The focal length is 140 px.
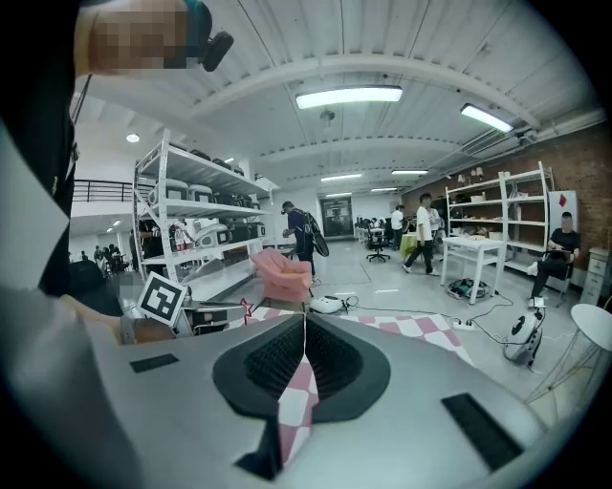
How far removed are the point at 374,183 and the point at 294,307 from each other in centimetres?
515.4

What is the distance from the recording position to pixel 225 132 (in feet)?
6.561

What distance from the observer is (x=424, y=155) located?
297.0 cm

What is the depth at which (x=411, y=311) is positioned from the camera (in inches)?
57.17

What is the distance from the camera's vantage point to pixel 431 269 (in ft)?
7.612

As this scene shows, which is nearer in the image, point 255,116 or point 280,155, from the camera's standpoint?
point 255,116

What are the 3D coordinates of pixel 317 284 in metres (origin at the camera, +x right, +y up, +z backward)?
(0.260, -0.787, -2.710)

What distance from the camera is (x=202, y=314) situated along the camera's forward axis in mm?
204

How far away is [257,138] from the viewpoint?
2.399 meters

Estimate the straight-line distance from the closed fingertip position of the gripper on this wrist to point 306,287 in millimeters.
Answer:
1690

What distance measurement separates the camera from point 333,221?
213.60 inches

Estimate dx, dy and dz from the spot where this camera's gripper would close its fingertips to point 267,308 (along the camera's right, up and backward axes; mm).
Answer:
(-176, -271, -558)

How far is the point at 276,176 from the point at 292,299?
13.739 feet

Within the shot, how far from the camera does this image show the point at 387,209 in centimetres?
515.8

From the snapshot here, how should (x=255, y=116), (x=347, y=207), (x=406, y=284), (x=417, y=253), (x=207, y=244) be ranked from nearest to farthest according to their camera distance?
1. (x=207, y=244)
2. (x=255, y=116)
3. (x=406, y=284)
4. (x=417, y=253)
5. (x=347, y=207)

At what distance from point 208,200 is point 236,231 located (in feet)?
1.692

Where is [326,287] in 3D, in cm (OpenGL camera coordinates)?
(39.5, -80.1, -250.3)

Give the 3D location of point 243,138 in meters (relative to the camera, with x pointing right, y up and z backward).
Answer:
(-1.190, 2.040, -2.338)

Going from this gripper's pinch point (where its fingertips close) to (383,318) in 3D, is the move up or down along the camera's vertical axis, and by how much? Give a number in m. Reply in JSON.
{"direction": "down", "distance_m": 0.238}

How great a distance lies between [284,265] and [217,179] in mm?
1513

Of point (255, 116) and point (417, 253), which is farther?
point (417, 253)

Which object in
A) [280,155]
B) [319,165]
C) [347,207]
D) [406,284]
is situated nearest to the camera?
[406,284]

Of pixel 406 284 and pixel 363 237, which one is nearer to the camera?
pixel 406 284

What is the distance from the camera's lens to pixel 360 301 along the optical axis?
192.9 centimetres

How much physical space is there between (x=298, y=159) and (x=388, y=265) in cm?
354.2

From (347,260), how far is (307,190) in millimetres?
2850

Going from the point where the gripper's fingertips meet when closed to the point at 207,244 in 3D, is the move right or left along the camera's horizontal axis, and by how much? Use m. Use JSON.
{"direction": "left", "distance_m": 1.054}
